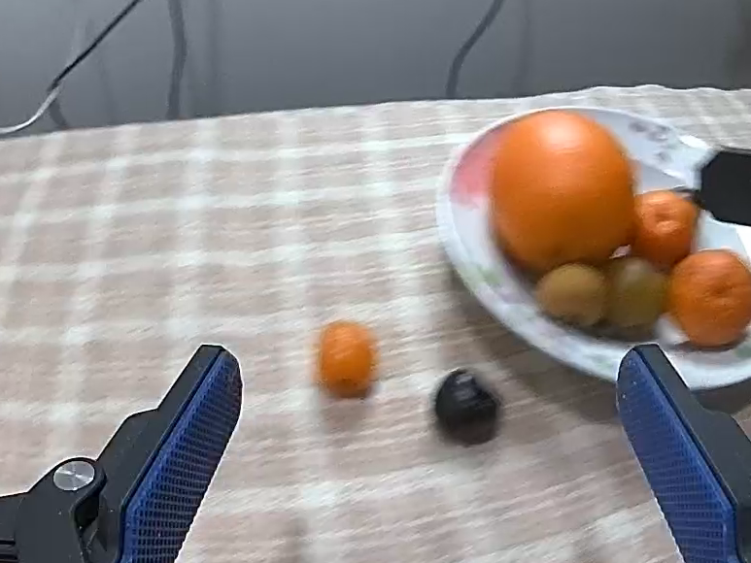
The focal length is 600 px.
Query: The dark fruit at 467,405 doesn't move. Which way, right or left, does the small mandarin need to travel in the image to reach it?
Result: Right.
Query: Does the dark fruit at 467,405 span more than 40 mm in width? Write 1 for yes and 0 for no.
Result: 0
